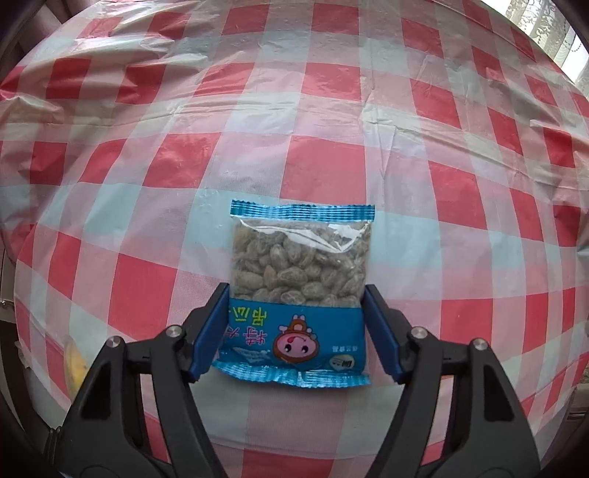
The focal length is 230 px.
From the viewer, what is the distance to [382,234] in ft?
0.44

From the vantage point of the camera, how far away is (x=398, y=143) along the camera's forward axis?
0.16 meters

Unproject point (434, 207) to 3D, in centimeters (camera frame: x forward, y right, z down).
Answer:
(14.2, 9.8, -1.5)

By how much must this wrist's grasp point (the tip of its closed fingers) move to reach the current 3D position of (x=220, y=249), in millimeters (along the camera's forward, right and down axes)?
(1, -47, -24)

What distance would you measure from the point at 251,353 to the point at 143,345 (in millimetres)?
53

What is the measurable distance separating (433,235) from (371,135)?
0.09 meters

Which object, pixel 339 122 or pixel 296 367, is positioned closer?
pixel 296 367

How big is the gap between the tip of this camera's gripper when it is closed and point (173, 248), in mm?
85

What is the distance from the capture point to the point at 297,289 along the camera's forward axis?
10.5 centimetres

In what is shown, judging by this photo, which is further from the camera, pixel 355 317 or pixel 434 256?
pixel 434 256

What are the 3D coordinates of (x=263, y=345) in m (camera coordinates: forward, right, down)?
(0.097, -0.016, 0.056)

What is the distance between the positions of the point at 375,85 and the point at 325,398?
258 mm

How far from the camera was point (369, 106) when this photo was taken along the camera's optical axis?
17.4cm

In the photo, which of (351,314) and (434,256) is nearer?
(351,314)

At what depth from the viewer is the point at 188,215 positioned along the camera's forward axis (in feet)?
0.45

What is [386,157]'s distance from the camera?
155mm

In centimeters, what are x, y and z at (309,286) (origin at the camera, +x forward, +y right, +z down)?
(10.5, 0.6, 2.7)

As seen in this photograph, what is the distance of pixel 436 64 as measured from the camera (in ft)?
0.58

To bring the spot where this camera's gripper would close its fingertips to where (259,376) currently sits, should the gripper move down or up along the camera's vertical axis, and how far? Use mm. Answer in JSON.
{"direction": "down", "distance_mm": 34}

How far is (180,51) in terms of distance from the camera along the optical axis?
0.19m

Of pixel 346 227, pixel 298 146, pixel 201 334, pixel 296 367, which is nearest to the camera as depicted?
pixel 201 334

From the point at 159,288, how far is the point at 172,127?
0.459 feet

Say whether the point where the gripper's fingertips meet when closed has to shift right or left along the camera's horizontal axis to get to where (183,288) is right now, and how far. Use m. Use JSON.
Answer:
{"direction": "left", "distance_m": 0.070}

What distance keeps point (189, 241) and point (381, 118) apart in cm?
17.9

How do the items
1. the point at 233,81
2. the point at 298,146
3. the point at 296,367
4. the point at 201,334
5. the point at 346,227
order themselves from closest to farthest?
the point at 201,334 < the point at 296,367 < the point at 346,227 < the point at 298,146 < the point at 233,81

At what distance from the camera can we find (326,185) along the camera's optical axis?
0.478 feet

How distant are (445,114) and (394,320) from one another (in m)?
0.21
